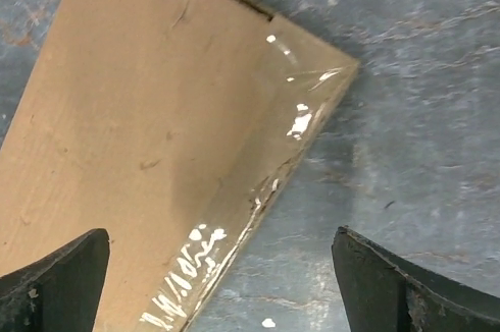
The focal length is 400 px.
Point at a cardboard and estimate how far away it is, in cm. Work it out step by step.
Location: (176, 102)
Opposite edges: (29, 82), (256, 225)
Size in pixels = √((256 - 29)² + (225 - 82)²) = 268 px
Physical size ≈ 12.8 cm
Depth = focal length · physical size / size in pixels = 400 · 12.8 / 268 = 19.1 cm
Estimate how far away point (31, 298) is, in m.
0.09
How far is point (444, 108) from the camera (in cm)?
19.6
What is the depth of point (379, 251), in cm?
11.9
